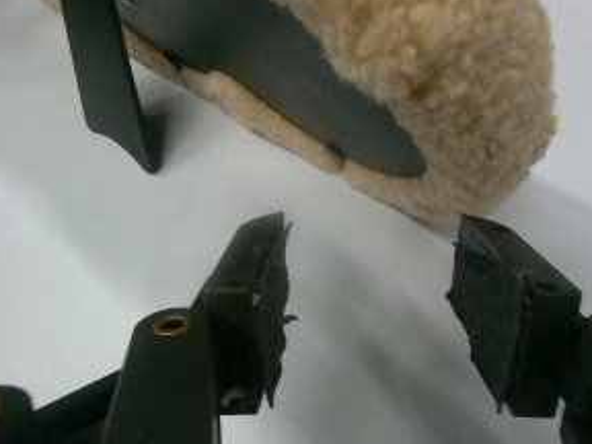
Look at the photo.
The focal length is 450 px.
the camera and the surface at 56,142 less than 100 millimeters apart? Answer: No.
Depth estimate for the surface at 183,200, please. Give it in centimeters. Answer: Approx. 18.2 centimeters.
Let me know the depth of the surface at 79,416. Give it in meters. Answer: Approx. 0.066 meters.
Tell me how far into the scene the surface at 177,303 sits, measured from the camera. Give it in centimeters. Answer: Approx. 16.0 centimeters.
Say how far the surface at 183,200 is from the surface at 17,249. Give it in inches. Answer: Approx. 2.7 inches.
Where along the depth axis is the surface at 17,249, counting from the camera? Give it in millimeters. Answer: Approx. 186 millimeters.
